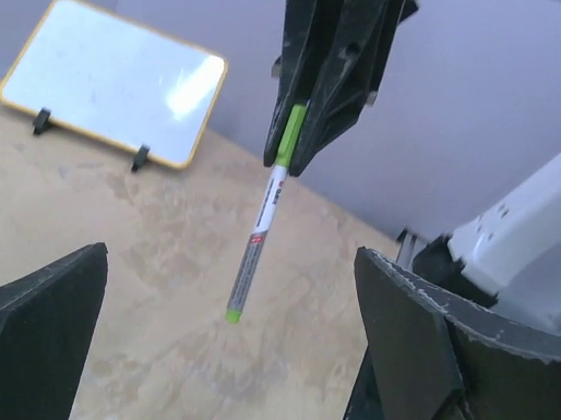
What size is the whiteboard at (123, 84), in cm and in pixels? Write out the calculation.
Actual size ≈ 29.8 cm
Edge pixels: (25, 45), (207, 117)
Apparent size = sqrt((207 - 25)^2 + (117 - 45)^2) = 196 px
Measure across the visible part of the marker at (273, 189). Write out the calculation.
Actual size ≈ 14.0 cm
Edge pixels: (230, 322), (301, 104)
Apparent size = sqrt((301 - 230)^2 + (322 - 104)^2) = 229 px
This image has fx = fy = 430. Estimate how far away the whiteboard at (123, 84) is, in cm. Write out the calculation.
Distance from the camera = focal length * actual size / apparent size = 430 * 29.8 / 196 = 65.4 cm
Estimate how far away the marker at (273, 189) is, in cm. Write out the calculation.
Distance from the camera = focal length * actual size / apparent size = 430 * 14.0 / 229 = 26.3 cm
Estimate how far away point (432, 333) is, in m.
0.084
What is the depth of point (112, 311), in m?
0.425
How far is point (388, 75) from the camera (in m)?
0.707
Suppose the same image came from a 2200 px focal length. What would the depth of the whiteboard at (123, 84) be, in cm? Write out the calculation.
Distance from the camera = focal length * actual size / apparent size = 2200 * 29.8 / 196 = 334.5 cm
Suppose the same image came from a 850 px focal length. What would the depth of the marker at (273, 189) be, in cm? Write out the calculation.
Distance from the camera = focal length * actual size / apparent size = 850 * 14.0 / 229 = 52.0 cm
